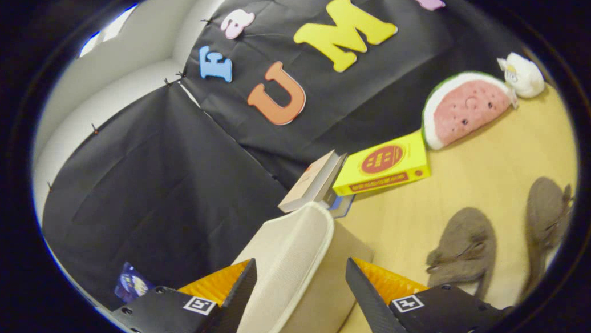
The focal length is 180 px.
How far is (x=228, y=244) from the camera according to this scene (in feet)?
3.042

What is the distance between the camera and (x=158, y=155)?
0.985m

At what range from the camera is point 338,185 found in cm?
49.7

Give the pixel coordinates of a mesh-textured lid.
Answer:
[287,266]

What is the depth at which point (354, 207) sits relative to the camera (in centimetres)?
46.3

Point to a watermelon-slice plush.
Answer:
(467, 109)

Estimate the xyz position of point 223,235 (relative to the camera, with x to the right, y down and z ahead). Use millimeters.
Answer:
(-425, 451, 944)

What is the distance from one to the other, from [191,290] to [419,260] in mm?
293

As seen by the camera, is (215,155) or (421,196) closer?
(421,196)

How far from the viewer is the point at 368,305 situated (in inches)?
2.80

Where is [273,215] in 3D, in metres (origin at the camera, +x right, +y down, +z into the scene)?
(-0.138, 0.342, 1.087)

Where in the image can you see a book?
(313, 183)

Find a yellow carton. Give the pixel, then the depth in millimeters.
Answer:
(384, 163), 439 millimeters

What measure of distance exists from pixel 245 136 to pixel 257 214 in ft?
1.860

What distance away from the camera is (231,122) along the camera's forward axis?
1.163 meters

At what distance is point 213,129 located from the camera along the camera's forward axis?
121.4 cm

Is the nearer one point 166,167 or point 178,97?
point 166,167

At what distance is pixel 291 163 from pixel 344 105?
495mm

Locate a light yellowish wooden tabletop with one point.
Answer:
[484,163]

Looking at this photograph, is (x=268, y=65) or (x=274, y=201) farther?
(x=274, y=201)

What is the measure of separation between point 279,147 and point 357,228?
753 millimetres

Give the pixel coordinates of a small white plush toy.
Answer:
[524, 75]

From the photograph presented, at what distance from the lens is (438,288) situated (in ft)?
0.172
